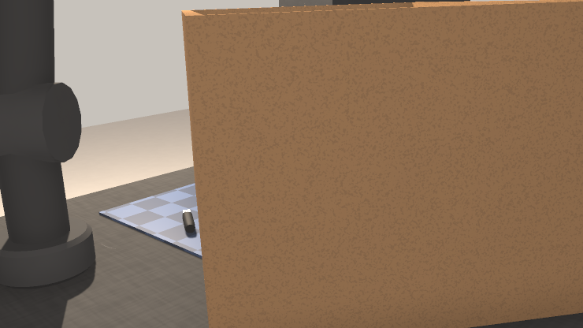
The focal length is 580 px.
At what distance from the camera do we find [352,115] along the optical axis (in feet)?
1.158

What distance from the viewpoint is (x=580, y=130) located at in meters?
0.385

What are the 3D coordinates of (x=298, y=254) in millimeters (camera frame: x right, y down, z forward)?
(4, 58, 370)

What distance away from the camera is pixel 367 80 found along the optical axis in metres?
0.349

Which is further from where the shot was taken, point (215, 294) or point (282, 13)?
point (215, 294)

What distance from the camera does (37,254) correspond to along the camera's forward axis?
0.481 metres

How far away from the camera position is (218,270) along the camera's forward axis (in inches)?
14.29

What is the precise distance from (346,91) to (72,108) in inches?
10.80

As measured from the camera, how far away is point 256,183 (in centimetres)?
35.3

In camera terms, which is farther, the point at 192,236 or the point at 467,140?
the point at 192,236

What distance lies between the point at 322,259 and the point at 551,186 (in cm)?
16.3

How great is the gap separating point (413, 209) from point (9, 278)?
1.125 ft

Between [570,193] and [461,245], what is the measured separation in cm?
8.4

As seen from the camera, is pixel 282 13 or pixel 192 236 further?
pixel 192 236

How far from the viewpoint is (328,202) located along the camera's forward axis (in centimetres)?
36.5

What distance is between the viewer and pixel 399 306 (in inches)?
15.54

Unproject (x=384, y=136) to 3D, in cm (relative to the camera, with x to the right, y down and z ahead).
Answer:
(5.8, -1.7, 36.0)
